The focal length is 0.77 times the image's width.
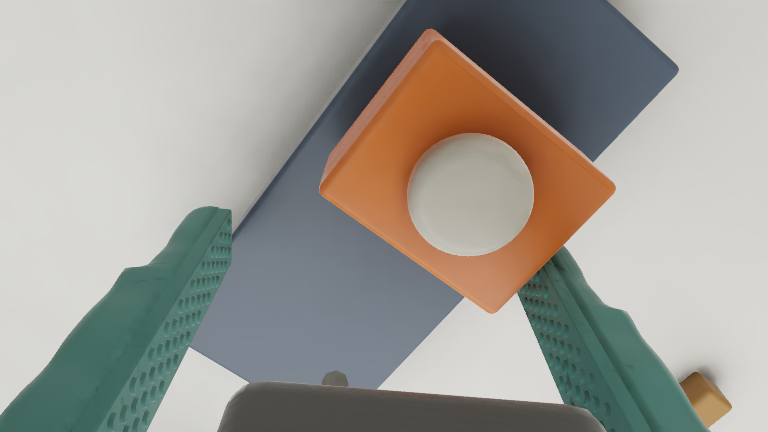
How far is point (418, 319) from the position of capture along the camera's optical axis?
0.626ft

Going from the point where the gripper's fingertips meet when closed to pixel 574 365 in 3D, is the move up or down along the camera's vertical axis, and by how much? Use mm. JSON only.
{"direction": "down", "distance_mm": 21}

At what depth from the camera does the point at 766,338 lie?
0.232 meters

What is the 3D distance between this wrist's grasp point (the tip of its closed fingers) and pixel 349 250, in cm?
1.6

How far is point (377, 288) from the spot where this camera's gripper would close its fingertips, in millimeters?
23

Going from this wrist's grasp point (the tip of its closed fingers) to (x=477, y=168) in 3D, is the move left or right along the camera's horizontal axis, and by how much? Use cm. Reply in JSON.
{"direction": "right", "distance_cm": 2.2}

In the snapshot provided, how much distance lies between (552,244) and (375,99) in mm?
55

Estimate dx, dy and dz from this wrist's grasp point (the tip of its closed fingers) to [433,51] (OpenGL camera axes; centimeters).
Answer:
(1.2, 4.4, 4.3)

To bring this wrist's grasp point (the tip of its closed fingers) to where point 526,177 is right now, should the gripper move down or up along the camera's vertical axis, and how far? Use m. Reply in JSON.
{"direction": "up", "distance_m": 0.018}

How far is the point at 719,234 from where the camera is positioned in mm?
215

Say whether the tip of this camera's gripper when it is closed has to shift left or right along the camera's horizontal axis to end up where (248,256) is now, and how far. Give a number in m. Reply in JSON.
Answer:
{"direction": "left", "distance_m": 0.040}

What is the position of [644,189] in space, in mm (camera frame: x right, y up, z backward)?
(91, 9, -209)

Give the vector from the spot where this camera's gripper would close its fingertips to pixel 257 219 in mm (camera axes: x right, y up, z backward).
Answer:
(-36, 8, -9)

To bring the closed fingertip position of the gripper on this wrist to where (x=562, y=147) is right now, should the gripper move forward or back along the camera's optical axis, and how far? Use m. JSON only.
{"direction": "back", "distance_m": 0.035}

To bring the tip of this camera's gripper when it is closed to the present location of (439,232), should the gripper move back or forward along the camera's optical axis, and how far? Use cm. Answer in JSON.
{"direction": "back", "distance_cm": 3.6}

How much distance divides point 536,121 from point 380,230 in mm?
43

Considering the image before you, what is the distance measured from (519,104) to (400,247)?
4.3 centimetres

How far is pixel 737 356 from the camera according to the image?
0.772 feet

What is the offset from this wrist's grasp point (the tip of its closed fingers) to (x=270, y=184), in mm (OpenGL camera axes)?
(-31, 19, -6)

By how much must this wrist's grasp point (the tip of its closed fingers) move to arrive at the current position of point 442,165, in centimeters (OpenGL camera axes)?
(1.4, 2.0, 4.2)
